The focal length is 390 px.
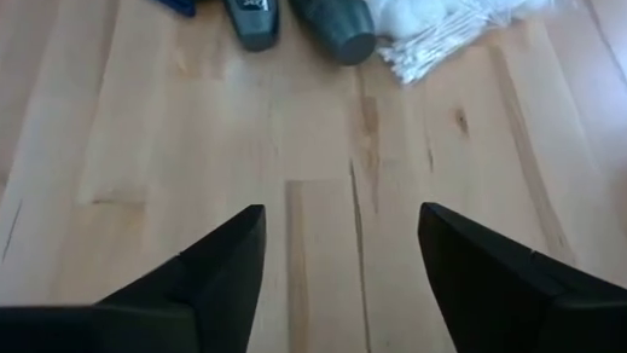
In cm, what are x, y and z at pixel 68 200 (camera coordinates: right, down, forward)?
(-15.5, 1.5, 24.6)

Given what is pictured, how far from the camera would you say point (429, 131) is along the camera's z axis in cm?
27.8

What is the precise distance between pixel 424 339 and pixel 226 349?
0.183 meters

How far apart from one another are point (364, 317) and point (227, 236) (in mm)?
168

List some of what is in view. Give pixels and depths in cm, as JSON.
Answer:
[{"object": "cotton-swab packet", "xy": [436, 4], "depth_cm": 29.2}]

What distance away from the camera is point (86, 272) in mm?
231

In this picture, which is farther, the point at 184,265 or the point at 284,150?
the point at 284,150

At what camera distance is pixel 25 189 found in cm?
24.8

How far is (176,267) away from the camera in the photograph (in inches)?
2.74

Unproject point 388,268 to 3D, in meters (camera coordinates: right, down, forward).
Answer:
(0.045, 0.056, 0.240)

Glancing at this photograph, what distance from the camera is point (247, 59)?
294mm

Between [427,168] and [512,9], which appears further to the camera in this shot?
[512,9]

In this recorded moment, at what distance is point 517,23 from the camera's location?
0.321m

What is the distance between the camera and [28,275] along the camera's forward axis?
22.9 centimetres

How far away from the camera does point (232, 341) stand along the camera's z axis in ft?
0.255

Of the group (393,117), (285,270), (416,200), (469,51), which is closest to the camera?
(285,270)

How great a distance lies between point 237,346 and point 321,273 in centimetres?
15.9

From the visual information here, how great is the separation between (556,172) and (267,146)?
0.658 ft
